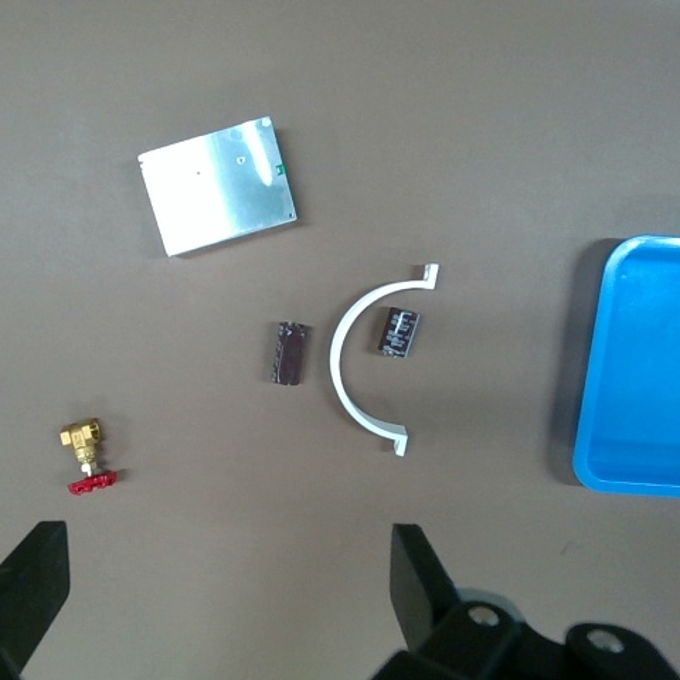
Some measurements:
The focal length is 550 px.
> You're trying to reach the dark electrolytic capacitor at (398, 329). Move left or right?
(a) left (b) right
b
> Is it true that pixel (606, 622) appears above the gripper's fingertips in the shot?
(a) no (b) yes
a
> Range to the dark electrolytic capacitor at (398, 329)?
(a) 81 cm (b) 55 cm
b
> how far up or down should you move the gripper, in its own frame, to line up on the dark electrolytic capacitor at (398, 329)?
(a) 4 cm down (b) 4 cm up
b
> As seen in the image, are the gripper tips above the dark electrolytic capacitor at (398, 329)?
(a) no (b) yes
a
